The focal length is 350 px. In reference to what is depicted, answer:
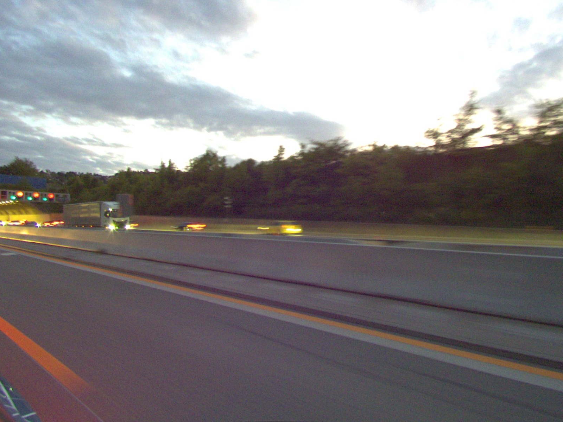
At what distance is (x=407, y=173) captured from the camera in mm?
42483

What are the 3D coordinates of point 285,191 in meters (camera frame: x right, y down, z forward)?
(0.57, -2.76, 50.49)

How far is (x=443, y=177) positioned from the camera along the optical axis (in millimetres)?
36151

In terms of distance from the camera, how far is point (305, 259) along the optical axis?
7031 millimetres

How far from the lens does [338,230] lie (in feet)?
123

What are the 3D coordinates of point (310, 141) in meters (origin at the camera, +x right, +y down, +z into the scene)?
(4.08, -9.57, 49.78)

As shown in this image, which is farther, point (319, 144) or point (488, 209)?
point (319, 144)

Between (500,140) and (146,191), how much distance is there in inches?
2490

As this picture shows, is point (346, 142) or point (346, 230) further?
point (346, 142)

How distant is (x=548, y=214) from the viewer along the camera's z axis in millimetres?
28657

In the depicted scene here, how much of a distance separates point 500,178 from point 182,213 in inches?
1939

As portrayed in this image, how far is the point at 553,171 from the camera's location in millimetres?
29642

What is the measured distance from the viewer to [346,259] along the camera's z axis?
21.1ft

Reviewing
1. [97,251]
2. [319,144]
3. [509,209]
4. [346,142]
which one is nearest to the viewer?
[97,251]

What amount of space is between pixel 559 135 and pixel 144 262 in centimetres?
3769

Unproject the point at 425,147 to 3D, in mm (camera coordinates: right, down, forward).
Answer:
(17156, -7368, 42026)

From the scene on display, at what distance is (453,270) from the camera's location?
522cm

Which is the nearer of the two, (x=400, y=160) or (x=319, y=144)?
(x=400, y=160)

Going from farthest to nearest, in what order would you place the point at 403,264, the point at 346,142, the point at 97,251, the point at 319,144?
1. the point at 346,142
2. the point at 319,144
3. the point at 97,251
4. the point at 403,264

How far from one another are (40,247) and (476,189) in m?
33.3

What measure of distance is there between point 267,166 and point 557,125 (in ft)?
124

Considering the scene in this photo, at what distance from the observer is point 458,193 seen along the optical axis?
3391 centimetres

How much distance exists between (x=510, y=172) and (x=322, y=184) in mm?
22142
